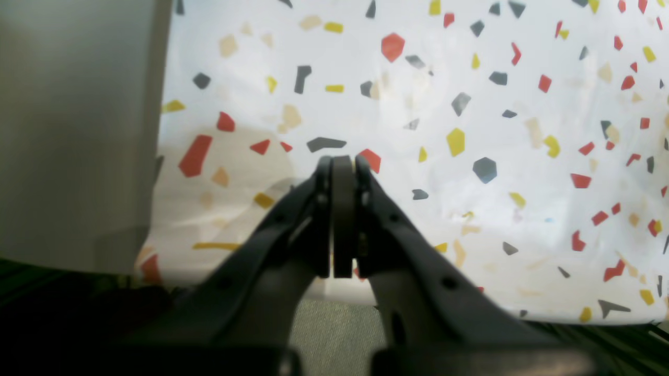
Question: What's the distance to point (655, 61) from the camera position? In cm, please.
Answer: 16.1 cm.

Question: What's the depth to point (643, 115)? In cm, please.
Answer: 16.3 cm.

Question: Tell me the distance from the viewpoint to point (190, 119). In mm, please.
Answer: 131 mm.

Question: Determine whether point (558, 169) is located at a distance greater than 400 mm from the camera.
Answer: No.

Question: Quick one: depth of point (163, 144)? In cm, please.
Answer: 12.9 cm.

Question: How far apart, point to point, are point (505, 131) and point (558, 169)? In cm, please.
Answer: 4.0 cm.

